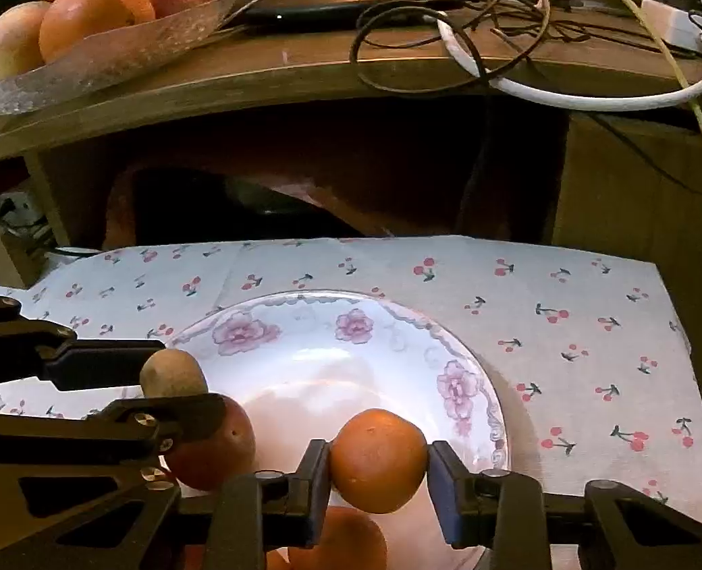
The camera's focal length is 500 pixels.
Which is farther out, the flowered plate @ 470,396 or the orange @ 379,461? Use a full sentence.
In this photo, of the flowered plate @ 470,396 and the orange @ 379,461, the more distant one is the flowered plate.
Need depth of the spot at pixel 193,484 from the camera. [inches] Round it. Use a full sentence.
The camera sees the spot at pixel 193,484 at a depth of 7 in.
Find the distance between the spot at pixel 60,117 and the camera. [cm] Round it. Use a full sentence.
The z-distance from the camera to the spot at pixel 60,117 is 29 cm.
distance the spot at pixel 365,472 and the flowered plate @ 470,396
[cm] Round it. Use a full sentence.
distance from the spot at pixel 365,472 to the flowered plate @ 470,396 is roughly 8 cm
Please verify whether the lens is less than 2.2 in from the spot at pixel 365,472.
no
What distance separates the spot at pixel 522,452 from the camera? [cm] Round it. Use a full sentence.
From the lens, the spot at pixel 522,452 is about 20 cm away.
